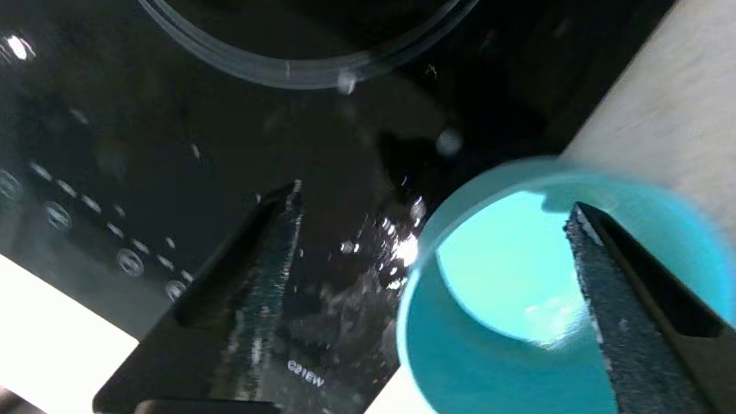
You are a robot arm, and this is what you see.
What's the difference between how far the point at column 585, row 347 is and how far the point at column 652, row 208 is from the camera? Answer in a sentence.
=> The distance from the camera to the point at column 585, row 347 exceeds that to the point at column 652, row 208 by 1.4 inches.
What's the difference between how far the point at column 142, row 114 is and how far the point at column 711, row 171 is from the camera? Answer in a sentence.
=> The distance from the camera to the point at column 142, row 114 exceeds that to the point at column 711, row 171 by 1.6 inches.
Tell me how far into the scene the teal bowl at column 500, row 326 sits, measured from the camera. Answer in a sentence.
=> Along the camera's viewing axis, the teal bowl at column 500, row 326 is 7.6 inches out.
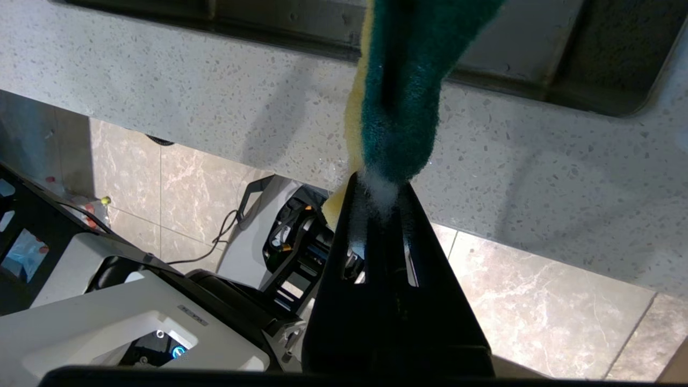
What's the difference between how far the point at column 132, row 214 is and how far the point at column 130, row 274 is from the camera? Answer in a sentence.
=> The distance from the camera to the point at column 132, row 214 exceeds that to the point at column 130, row 274 by 47.2 inches.
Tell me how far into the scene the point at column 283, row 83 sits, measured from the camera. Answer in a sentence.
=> Along the camera's viewing axis, the point at column 283, row 83 is 10.7 inches out.
